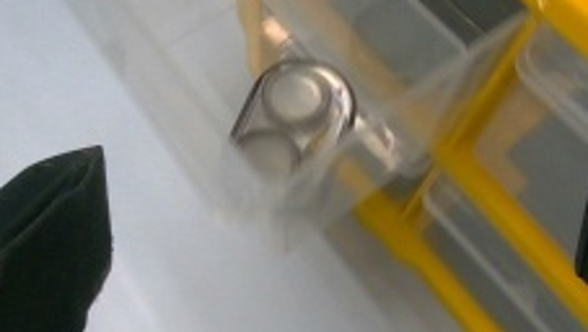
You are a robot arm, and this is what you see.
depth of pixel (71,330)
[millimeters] Approximately 80mm.
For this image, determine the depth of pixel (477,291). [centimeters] Close to 28.4cm.
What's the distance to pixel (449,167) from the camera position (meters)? That's 0.228m.
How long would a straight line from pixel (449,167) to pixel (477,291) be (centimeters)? About 8.9cm apart.
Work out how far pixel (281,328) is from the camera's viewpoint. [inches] I'd say 12.3in.
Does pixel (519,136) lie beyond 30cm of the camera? no
